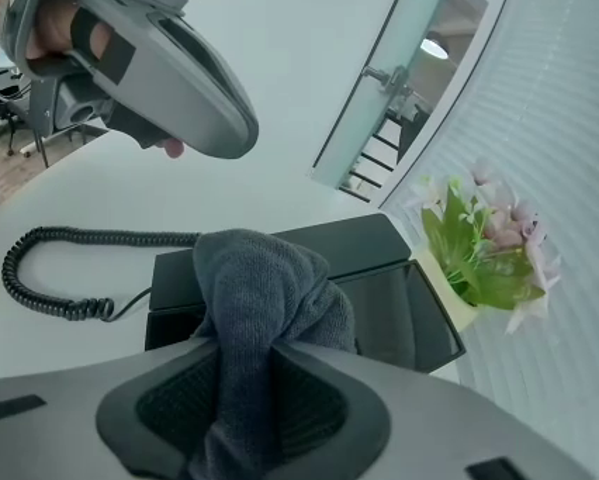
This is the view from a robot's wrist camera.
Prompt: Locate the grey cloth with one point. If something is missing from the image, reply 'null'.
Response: (263, 292)

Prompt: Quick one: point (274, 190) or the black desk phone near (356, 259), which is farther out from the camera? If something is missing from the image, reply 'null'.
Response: point (274, 190)

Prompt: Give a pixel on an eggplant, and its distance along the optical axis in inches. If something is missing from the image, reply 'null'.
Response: null

